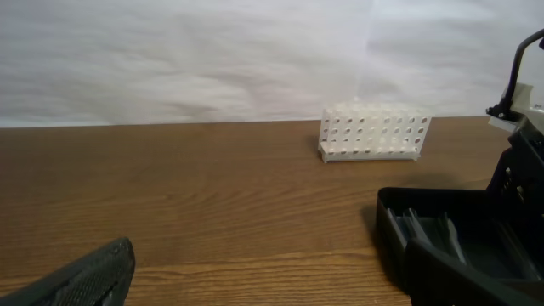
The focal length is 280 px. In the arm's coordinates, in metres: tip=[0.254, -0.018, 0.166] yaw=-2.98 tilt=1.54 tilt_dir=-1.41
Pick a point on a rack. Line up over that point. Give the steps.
Rack: pixel (373, 134)
Going straight down, the gripper lands: below the picture
Gap right in the picture ≈ 0.164 m
Gap up in the picture ≈ 0.382 m
Picture right, in the arm's axes = (cos(yaw), sin(yaw)) = (cos(-2.98), sin(-2.98)) = (-0.987, -0.161)
Picture up, in the arm's axes = (-sin(yaw), cos(yaw)) = (0.161, -0.987)
Move = gap right × picture right + gap up × picture up = 0.164 × (-0.987, -0.161) + 0.382 × (0.161, -0.987) = (-0.100, -0.403) m
New position = tip + move = (0.254, -0.018) + (-0.100, -0.403) = (0.154, -0.421) m
Distance to move = √((-0.100)² + (-0.403)²) = 0.415 m
Already lined up (within 0.02 m)? 0.415 ≥ 0.02, so no
